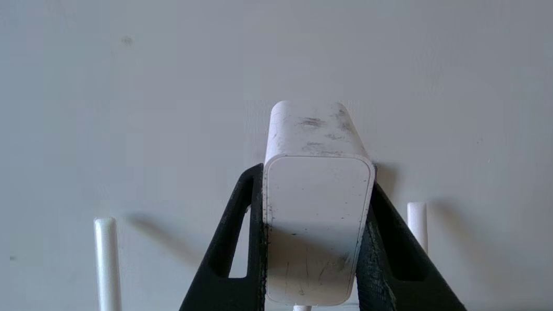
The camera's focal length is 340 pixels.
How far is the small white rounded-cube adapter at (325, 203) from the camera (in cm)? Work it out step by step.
True size: about 3.0 cm
Endpoints: (263, 202), (369, 205)
Size in the image = sqrt((369 - 263)^2 + (205 - 202)^2) = 106 px
Depth = focal length * true size / size in the image = 340 * 3.0 / 106 = 9.6 cm
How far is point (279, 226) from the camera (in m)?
0.103
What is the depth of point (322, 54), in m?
0.241
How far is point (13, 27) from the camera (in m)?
0.220
